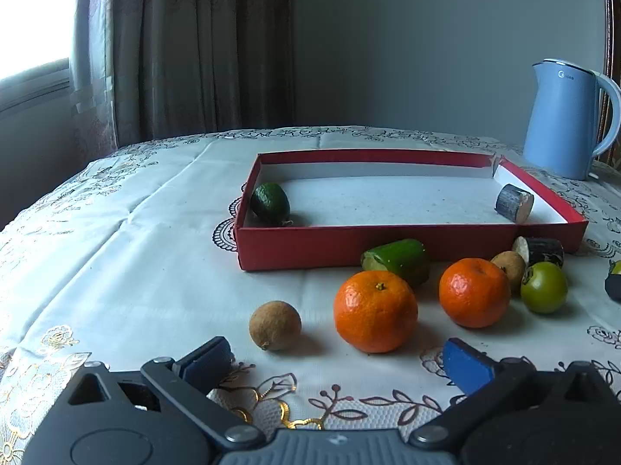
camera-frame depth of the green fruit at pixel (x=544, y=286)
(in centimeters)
17.5 centimeters
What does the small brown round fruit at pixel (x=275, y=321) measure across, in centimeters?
2.6 centimeters
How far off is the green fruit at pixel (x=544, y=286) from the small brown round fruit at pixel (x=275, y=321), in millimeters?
164 millimeters
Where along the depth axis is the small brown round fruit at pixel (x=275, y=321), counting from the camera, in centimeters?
15.3 centimeters
